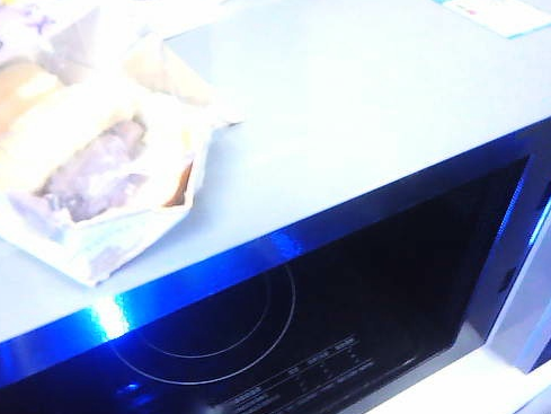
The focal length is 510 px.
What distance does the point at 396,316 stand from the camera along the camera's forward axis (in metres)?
0.420

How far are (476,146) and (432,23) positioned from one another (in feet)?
0.382

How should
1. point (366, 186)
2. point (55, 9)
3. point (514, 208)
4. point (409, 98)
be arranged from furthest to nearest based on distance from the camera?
point (514, 208) → point (409, 98) → point (366, 186) → point (55, 9)

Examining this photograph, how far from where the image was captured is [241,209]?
0.630ft

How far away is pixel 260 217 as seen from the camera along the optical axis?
0.189 meters

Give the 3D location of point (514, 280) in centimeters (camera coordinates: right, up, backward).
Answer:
(16.7, -5.1, -36.4)

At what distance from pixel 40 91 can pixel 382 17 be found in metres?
0.229

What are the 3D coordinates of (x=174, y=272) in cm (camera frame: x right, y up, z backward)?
(-3.4, -2.2, -17.1)

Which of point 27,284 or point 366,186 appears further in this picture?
point 366,186

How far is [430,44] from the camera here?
284 mm

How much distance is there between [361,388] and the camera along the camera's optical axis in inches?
15.19

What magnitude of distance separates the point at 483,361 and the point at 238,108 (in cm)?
31.5

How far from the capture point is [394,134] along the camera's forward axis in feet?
0.738

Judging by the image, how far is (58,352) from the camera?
164mm

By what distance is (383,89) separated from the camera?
0.251m

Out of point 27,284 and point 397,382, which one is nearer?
point 27,284

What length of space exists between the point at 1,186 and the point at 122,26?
6.1 cm

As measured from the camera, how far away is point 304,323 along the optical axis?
417 mm

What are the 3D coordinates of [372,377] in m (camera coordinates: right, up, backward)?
(0.073, -0.129, -0.390)

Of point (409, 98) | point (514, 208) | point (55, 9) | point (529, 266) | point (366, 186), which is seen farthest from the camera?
point (529, 266)

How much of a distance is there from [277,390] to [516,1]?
30.7 centimetres

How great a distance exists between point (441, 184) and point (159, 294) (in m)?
0.128

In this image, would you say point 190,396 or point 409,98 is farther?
point 190,396
